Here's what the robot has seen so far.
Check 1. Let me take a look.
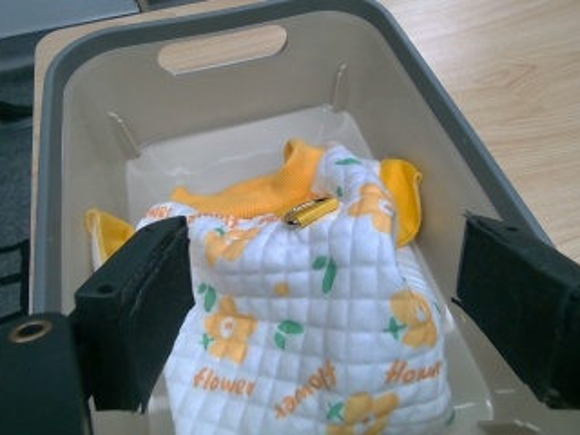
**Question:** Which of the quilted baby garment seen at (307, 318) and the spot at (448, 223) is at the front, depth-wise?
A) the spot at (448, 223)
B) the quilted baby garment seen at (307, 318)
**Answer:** B

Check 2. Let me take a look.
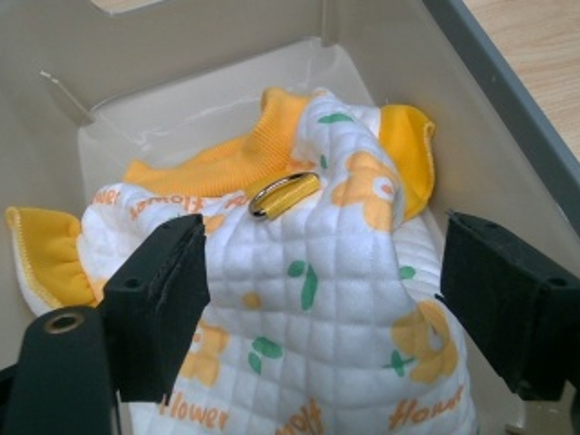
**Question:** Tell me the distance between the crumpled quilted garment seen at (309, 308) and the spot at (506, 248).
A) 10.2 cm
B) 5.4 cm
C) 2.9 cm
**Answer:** B

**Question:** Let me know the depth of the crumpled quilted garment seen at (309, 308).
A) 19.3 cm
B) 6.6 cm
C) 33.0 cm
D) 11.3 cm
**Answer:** D

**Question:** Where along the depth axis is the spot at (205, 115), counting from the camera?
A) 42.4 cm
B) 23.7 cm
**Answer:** B

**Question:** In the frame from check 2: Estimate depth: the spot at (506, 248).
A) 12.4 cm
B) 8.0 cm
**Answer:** B

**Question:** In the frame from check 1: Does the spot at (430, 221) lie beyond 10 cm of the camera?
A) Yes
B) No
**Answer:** A

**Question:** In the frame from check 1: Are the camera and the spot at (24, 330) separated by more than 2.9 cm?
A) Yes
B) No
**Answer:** A

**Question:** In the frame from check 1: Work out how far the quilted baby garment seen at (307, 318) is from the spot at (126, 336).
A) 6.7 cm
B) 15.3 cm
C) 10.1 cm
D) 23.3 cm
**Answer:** C

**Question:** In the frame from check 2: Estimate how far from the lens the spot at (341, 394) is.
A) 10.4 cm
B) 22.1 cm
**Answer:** A

